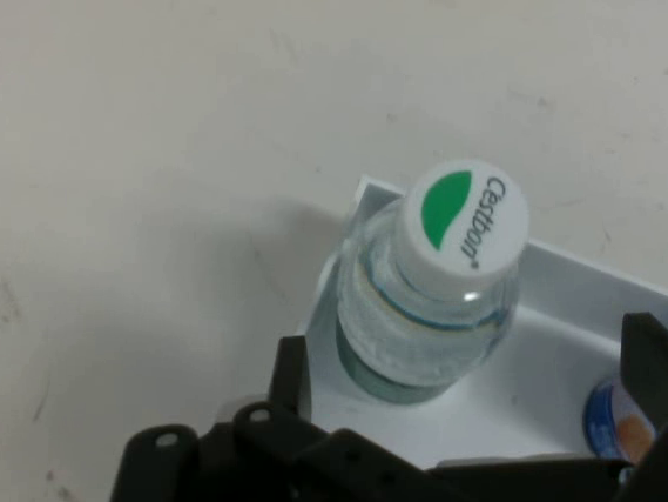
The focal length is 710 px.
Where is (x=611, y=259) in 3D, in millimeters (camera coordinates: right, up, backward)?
(144, -4, -369)

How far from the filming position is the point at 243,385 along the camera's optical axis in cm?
34.2

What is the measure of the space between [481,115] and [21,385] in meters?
0.273

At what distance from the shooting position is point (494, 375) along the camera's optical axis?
1.127ft

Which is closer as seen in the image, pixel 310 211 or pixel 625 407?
pixel 625 407

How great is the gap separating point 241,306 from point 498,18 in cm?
22.4

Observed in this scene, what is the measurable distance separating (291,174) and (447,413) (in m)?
0.147

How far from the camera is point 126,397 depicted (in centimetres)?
33.9

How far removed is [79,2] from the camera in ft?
1.347

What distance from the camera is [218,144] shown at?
1.260ft

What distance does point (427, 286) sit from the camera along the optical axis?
0.582 ft

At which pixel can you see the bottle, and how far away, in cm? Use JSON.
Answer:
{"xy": [425, 315], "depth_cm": 19.7}

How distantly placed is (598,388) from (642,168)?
0.422ft

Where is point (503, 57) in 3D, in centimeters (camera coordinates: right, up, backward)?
(9.6, 11.0, -40.6)

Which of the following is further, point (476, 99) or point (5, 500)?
point (476, 99)

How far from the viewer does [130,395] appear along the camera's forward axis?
340 millimetres

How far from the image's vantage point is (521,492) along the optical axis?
0.366ft

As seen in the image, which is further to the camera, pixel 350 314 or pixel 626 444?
pixel 626 444
